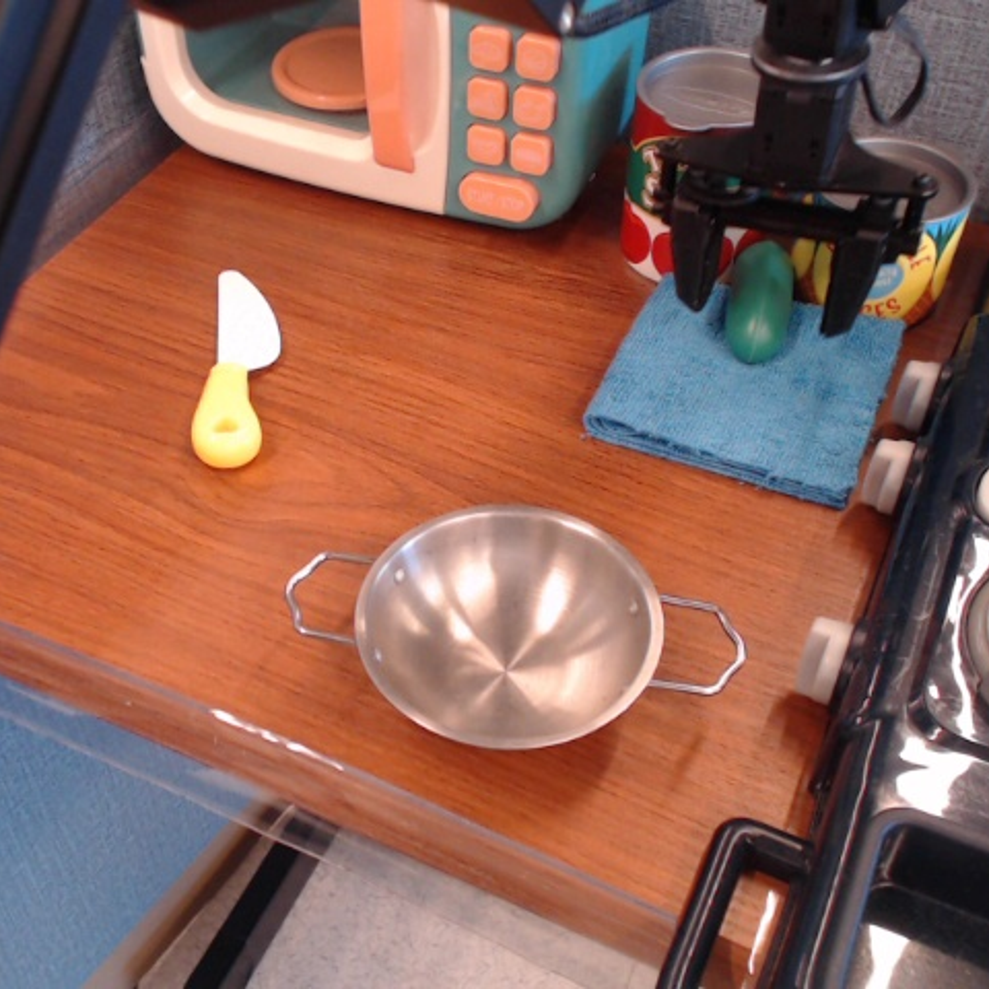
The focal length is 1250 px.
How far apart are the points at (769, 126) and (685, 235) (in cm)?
5.6
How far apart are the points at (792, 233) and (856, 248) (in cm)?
2.7
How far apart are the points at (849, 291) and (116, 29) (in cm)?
36.2
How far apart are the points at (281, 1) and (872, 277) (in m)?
0.35
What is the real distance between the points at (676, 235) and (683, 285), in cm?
2.4
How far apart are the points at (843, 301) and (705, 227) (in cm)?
6.0
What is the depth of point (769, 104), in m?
0.45
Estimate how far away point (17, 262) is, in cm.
18.4
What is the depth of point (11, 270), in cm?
18.4
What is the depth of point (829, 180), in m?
0.46
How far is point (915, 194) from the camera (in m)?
0.45
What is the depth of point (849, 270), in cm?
47.1
